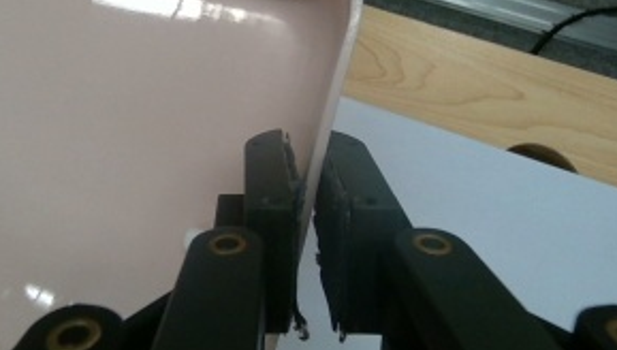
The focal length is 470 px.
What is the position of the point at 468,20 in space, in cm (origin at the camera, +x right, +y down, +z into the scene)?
(35.4, -34.5, 104.7)

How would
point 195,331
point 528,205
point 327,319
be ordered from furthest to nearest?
point 528,205 > point 327,319 > point 195,331

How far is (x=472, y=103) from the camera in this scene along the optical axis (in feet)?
0.956

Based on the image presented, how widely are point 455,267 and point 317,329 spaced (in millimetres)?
171

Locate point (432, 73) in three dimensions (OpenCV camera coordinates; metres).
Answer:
(0.077, -0.064, 0.297)

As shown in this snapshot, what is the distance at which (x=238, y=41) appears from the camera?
13.9 cm

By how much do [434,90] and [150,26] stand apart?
19.4 centimetres

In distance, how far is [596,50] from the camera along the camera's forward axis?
105.0cm

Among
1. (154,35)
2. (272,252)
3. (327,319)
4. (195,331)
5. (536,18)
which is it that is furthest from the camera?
(536,18)

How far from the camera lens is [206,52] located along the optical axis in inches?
5.56

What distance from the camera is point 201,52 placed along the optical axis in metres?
0.141

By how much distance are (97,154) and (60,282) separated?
1.55 inches

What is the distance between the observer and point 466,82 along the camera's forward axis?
11.65 inches

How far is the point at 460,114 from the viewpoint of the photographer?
28.8 centimetres

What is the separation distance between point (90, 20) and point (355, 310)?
0.135 metres

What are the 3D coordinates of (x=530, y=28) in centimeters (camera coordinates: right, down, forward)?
(48.5, -32.3, 104.8)

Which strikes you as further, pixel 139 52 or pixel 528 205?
pixel 528 205

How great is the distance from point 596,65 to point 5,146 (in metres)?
1.167

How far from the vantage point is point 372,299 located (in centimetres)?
7.9

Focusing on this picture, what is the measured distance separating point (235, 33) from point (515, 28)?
1062 millimetres

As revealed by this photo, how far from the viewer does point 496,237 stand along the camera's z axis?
0.246 meters

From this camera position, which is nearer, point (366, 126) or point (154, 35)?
point (154, 35)

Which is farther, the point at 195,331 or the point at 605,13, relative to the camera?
the point at 605,13
